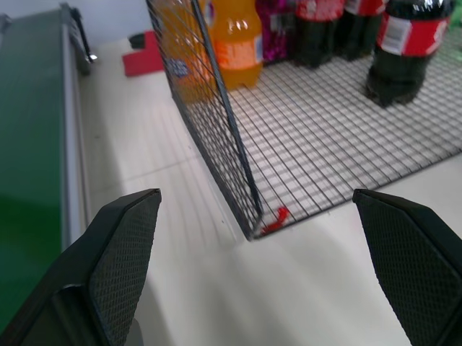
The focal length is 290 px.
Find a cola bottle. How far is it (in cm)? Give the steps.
Location: (316, 16)
Opposite edges: (296, 32), (334, 34)
Apparent span = √((334 − 296)² + (34 − 32)²) = 38 px
Actual span ≈ 4.9 cm
Distance from the camera = focal length × actual span / apparent span = 290 × 4.9 / 38 = 37.4 cm
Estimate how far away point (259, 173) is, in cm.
28.4
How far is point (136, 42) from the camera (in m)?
0.514
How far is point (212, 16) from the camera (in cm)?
32.9
